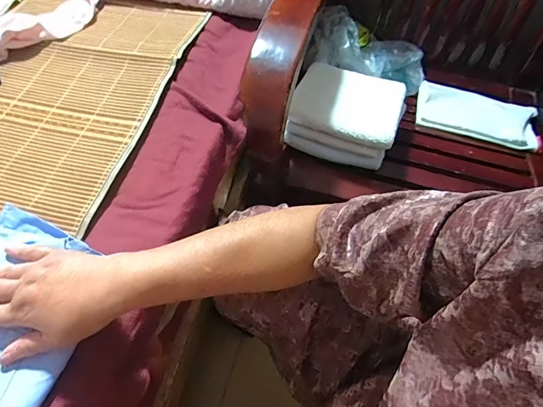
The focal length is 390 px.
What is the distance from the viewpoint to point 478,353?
10.62 inches

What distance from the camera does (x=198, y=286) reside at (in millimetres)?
388

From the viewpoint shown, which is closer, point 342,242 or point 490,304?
point 490,304

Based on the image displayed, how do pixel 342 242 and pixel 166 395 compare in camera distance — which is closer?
pixel 342 242

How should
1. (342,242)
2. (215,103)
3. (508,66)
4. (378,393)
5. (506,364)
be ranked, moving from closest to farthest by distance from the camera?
(506,364) → (342,242) → (378,393) → (215,103) → (508,66)

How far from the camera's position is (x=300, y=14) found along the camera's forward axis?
0.588 m

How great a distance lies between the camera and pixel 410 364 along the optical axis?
30.8 centimetres

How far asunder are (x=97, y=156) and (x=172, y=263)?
10.30 inches

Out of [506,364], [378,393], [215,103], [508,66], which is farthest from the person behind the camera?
[508,66]

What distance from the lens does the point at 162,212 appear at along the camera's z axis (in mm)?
528

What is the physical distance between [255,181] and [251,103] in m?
0.227

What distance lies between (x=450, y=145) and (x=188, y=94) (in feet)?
1.703

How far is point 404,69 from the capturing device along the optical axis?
0.958 m

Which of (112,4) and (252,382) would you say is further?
(252,382)

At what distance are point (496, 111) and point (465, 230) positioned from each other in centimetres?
75.9

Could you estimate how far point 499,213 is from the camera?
26.4 cm

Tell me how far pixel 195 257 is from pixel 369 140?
0.402m

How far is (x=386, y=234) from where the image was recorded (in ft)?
1.088

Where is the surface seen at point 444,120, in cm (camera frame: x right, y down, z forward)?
(39.3, -19.0, 89.6)

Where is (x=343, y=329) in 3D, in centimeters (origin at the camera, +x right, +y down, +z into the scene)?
(8.5, 14.8, 46.4)

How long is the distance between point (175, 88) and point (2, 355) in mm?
430

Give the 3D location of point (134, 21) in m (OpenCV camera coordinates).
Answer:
(-0.258, -0.342, 0.741)

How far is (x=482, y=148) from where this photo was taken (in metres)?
0.789
